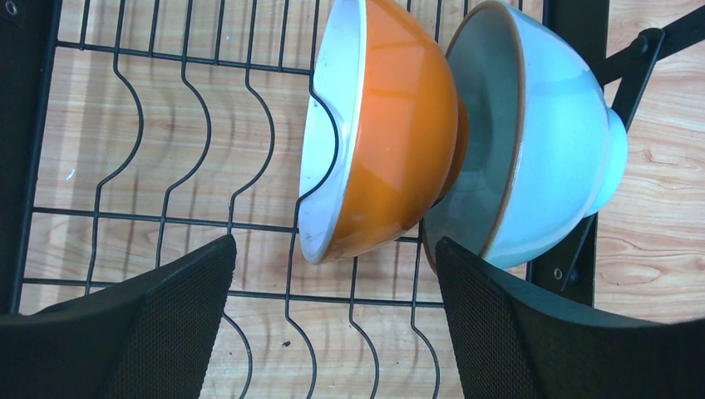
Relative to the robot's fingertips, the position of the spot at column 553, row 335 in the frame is lower.
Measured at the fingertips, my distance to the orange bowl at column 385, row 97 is 6.6 centimeters.
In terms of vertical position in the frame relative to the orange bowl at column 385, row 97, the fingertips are further down.
